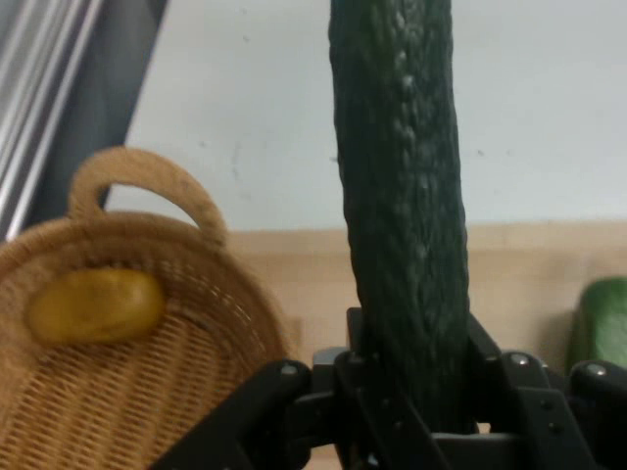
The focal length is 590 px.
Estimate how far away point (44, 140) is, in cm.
50.9
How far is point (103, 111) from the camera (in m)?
0.545
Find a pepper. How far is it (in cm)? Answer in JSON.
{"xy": [600, 324], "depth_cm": 33.4}
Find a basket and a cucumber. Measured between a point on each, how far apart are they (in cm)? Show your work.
Basket: pixel (109, 393), depth ~ 41.0 cm
Cucumber: pixel (402, 225), depth ~ 13.6 cm
Gap in the image plane ~ 19.5 cm
Depth gap = 41.0 - 13.6 = 27.4 cm
Straight-line distance = sqrt(gap in the image plane**2 + depth gap**2) = sqrt(19.5**2 + 27.4**2) = 33.6 cm
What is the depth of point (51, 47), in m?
0.533
